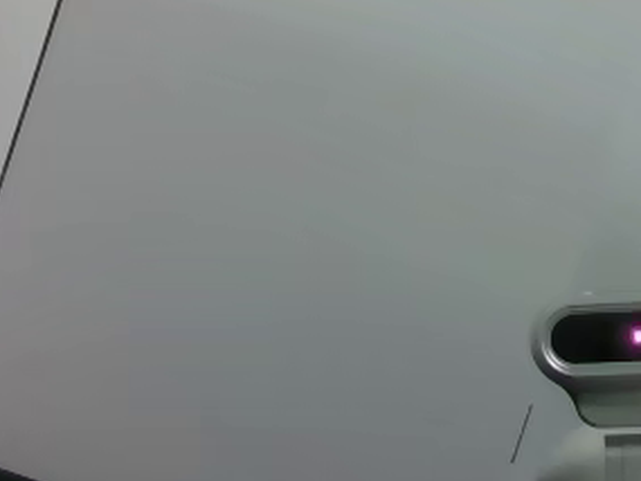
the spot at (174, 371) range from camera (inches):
34.2
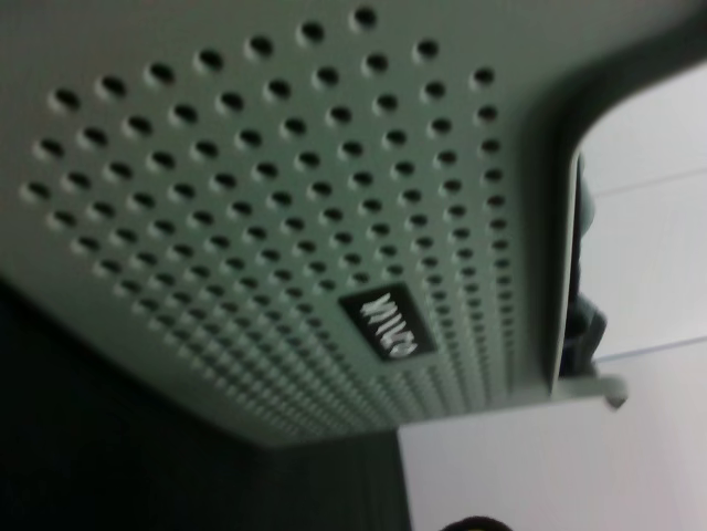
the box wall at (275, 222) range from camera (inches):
6.6
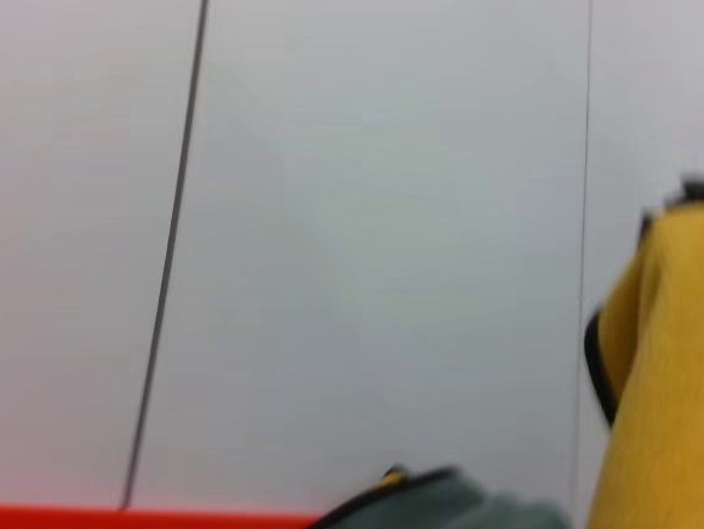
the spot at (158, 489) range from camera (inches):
16.8
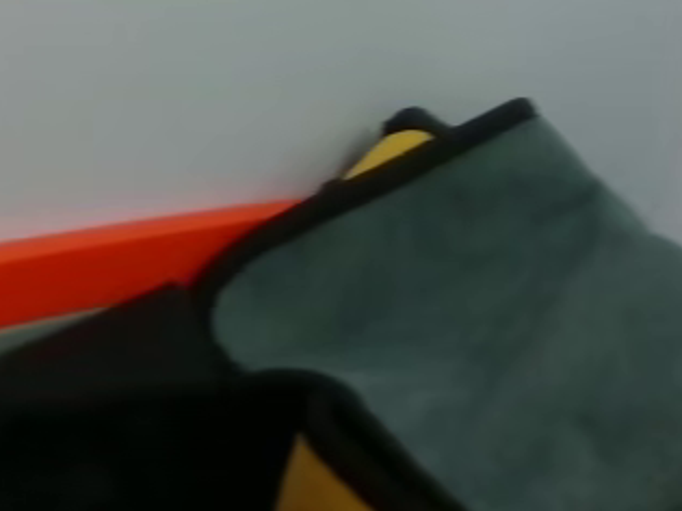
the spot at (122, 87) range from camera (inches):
13.9
